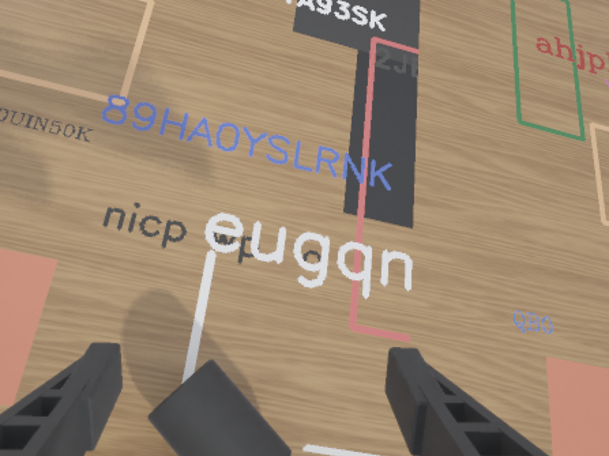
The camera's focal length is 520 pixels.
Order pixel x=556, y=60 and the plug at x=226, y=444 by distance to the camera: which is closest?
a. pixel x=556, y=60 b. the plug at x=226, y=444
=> b
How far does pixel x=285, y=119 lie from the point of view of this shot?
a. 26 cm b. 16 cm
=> a
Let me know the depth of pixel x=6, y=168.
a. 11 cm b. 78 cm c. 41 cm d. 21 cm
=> d
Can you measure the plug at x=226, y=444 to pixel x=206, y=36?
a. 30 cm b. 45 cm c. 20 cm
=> c
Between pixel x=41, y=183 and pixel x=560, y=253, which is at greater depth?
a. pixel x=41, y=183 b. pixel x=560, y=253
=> b
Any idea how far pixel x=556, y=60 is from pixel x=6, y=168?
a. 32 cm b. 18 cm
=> a
